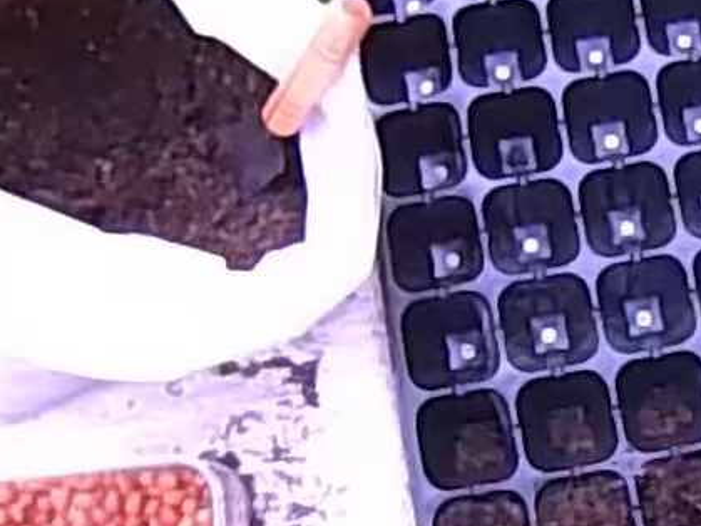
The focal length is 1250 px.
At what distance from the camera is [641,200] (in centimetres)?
68.0

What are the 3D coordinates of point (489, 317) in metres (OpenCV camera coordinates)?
(0.073, 0.028, 0.653)

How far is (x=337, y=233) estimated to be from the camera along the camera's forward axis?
0.59m

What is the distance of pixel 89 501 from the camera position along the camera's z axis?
0.69 meters

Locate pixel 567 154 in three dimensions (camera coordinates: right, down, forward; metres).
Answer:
(0.116, -0.058, 0.661)

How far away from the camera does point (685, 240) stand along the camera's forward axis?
64.0 cm

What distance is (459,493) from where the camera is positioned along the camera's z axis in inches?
25.22

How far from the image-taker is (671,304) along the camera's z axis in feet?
2.21

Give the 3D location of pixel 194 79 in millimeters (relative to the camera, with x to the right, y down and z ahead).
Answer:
(-77, -97, 694)

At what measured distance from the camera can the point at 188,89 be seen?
69.4 centimetres

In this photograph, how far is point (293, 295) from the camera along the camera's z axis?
58.3cm

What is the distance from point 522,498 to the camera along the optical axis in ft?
2.07
